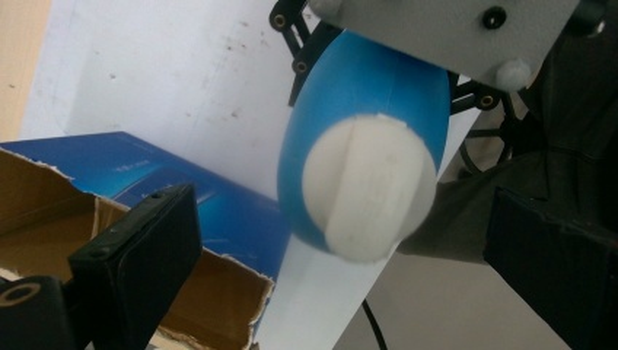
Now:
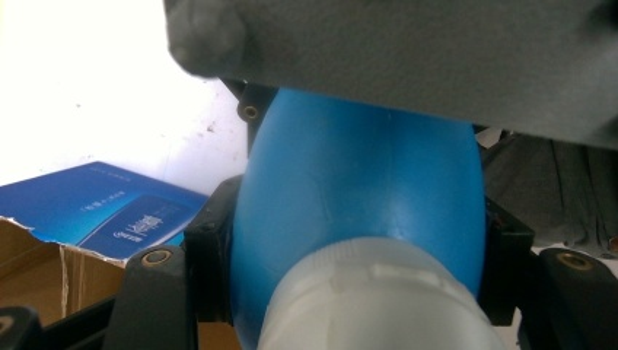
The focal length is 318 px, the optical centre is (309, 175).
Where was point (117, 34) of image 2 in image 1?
[160, 14]
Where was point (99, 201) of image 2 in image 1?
[128, 166]
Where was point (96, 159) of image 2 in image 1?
[121, 130]
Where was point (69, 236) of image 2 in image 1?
[103, 191]
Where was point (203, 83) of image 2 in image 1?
[234, 71]
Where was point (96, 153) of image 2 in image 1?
[123, 124]
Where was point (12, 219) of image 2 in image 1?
[55, 168]
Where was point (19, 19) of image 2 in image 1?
out of view
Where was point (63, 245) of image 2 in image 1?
[99, 197]
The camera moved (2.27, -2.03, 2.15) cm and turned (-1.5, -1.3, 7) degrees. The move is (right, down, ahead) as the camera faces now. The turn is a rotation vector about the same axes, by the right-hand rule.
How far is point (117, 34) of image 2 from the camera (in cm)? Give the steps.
Match in image 1: (160, 14)
Lens distortion: small
Without the rotation = (160, 14) rotated by (1.5, 1.3, -7) degrees = (148, 24)
Disparity in x = 148 - 117 = 31 px
Pixels from centre = 148 - 309 = -161 px
Depth = (focal length · move right - pixels from centre · move ahead) / disparity = (318 · 2.27 - (-161) · 2.15) / 31 = (721.86 - (-346.15)) / 31 = 1068.01 / 31 = 34.5 cm
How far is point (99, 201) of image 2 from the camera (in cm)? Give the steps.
Match in image 1: (128, 166)
Lens distortion: small
Without the rotation = (128, 166) rotated by (1.5, 1.3, -7) degrees = (137, 179)
Disparity in x = 137 - 99 = 38 px
Pixels from centre = 137 - 309 = -172 px
Depth = (focal length · move right - pixels from centre · move ahead) / disparity = (318 · 2.27 - (-172) · 2.15) / 38 = (721.86 - (-369.8)) / 38 = 1091.66 / 38 = 28.7 cm
